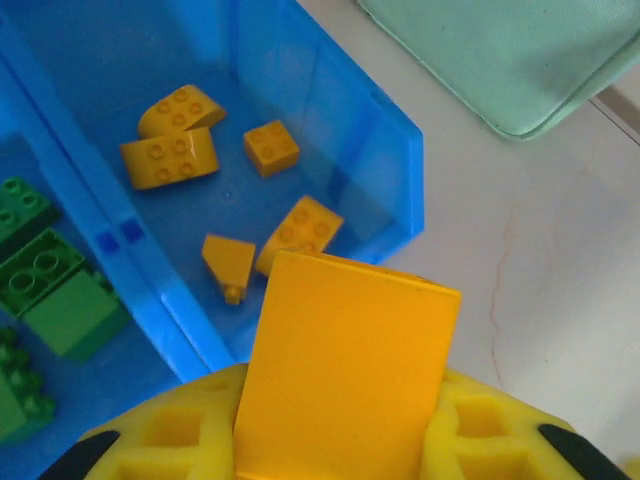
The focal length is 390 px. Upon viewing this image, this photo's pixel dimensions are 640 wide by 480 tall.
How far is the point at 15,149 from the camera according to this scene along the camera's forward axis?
274 millimetres

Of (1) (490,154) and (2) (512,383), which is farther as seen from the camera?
(1) (490,154)

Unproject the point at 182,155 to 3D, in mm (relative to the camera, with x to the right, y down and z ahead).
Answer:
(-98, -59, 277)

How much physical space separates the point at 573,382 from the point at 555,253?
103 millimetres

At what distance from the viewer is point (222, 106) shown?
32.4cm

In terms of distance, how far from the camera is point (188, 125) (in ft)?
0.963

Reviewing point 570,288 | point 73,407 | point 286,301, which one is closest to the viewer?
point 286,301

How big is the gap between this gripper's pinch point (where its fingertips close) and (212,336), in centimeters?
10.0

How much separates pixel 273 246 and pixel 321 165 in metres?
0.080

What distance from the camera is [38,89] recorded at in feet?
0.589

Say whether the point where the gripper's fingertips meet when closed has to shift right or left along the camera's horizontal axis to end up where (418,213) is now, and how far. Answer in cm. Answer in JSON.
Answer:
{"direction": "right", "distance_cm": 5.9}

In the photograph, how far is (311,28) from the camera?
226mm

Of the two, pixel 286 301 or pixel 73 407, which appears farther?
pixel 73 407

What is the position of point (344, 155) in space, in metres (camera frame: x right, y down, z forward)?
(0.016, -0.056, 0.261)

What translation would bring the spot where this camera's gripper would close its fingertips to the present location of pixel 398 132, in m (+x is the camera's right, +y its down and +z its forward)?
(0.040, -0.092, 0.116)

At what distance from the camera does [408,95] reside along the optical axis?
371 mm

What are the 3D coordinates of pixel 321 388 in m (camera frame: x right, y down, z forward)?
(0.000, 0.026, 0.068)

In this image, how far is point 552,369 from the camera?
0.288 metres

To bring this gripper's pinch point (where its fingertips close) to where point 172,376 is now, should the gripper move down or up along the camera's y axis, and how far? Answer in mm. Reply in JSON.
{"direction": "down", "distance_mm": 49}

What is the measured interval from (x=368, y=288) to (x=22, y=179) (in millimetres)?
274

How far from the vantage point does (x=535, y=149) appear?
37.2 cm

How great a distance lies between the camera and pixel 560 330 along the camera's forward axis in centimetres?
30.2

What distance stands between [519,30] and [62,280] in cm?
36.0

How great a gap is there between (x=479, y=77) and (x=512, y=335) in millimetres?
220

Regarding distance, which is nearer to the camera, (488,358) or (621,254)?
(488,358)

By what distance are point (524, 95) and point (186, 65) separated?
27.8 centimetres

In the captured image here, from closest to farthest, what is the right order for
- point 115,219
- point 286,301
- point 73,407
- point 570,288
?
point 286,301
point 115,219
point 73,407
point 570,288
